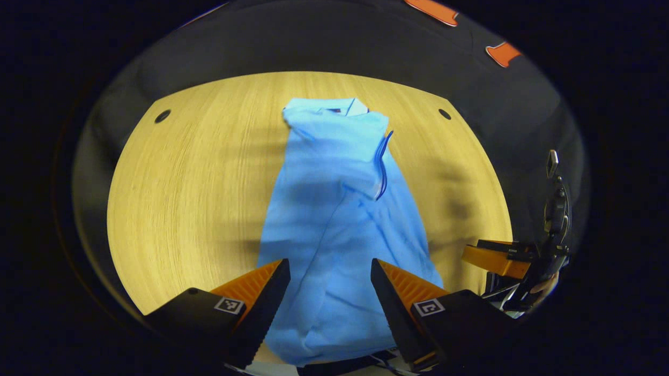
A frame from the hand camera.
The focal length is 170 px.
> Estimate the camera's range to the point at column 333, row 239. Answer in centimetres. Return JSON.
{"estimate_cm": 22.2}
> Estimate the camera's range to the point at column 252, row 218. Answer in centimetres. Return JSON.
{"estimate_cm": 22.2}
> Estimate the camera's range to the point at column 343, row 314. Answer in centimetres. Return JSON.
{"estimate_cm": 17.7}
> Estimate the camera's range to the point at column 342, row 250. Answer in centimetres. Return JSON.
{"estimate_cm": 21.8}
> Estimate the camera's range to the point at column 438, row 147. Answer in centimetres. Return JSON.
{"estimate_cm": 36.1}
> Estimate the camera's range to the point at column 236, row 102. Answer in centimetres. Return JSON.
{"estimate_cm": 32.3}
